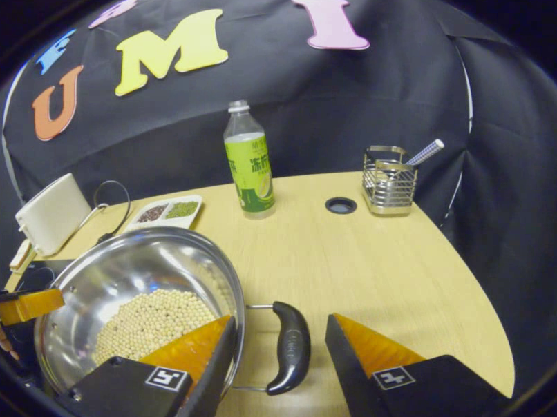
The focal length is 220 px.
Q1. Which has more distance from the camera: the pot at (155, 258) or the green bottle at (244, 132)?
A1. the green bottle

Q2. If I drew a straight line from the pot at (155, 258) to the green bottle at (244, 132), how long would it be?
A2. about 23cm

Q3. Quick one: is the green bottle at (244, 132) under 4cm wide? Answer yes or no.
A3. no

